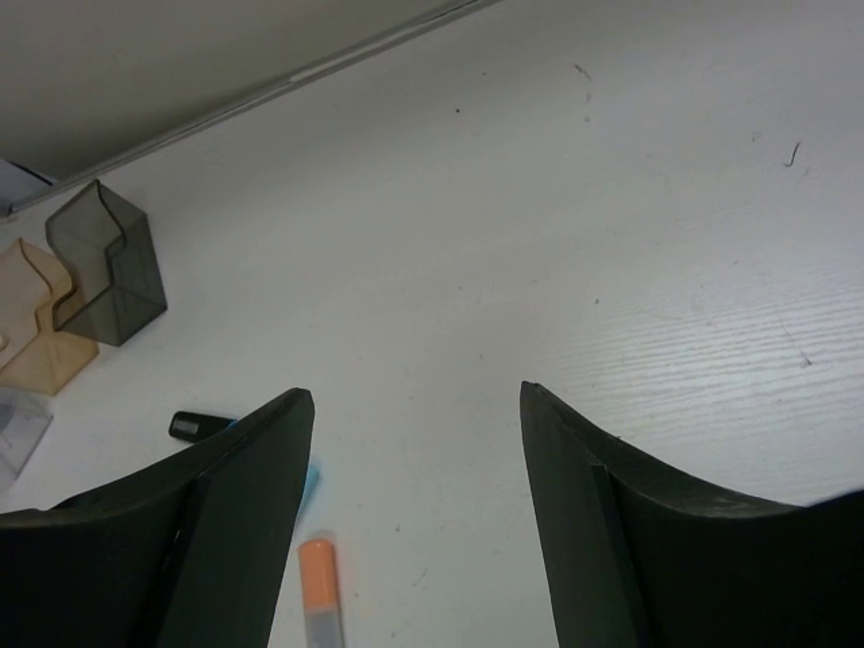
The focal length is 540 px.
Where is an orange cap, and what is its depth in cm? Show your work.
Pixel: (316, 552)
Edges: (315, 539), (321, 607)
Span in pixels = sqrt((321 - 315)^2 + (607 - 539)^2) = 68 px
Physical span ≈ 4.3 cm
Distance from the camera = focal length * physical span / span in pixels = 540 * 4.3 / 68 = 34.1 cm
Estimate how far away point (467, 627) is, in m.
0.319
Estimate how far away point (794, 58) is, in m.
0.359
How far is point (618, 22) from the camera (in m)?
0.429
